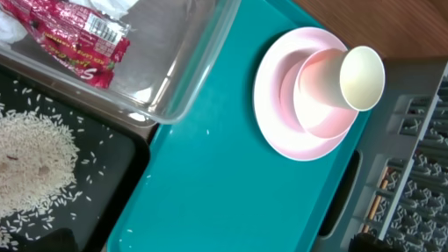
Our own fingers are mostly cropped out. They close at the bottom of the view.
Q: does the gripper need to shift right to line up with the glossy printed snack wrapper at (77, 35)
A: no
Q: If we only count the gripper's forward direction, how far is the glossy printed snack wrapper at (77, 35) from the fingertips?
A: ~0.215 m
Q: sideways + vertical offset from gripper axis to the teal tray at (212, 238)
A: 0.004 m left / 0.224 m down
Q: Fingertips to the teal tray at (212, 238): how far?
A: ~0.321 m
